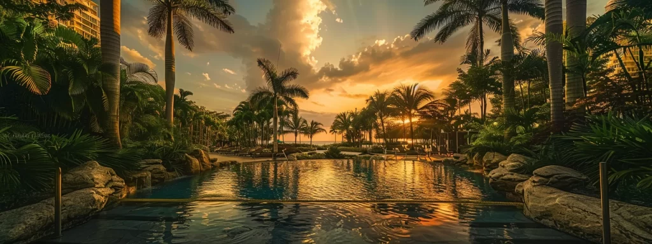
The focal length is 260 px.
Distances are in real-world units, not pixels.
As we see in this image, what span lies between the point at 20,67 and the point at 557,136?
1473cm

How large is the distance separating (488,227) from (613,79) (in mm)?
7728

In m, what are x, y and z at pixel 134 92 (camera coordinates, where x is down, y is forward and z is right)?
(-1.44, 12.41, -9.33)

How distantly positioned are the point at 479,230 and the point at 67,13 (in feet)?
50.6

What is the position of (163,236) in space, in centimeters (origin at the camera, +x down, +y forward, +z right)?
(217, 482, -306)

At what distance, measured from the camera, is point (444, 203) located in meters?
7.10

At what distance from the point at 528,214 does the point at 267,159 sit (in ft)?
63.3

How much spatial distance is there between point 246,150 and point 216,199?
76.1 ft

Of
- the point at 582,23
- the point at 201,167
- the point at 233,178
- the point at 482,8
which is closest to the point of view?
the point at 582,23

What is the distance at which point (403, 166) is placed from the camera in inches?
674

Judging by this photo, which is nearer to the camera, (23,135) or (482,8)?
(23,135)

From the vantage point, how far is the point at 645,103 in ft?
22.4

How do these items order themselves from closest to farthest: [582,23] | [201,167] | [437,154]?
1. [582,23]
2. [201,167]
3. [437,154]

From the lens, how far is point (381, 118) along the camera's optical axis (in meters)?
38.5

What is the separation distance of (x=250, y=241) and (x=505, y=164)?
344 inches

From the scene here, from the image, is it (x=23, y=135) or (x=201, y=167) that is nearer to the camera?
(x=23, y=135)

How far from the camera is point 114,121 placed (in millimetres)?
9867

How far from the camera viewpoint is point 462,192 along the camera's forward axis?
865 centimetres

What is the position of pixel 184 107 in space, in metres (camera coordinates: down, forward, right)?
(-1.52, 27.16, -15.07)

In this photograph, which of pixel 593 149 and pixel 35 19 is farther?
pixel 35 19

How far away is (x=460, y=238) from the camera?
4.67 meters

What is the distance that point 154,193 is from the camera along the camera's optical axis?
8.71 m

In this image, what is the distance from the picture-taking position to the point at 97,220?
5.84 m
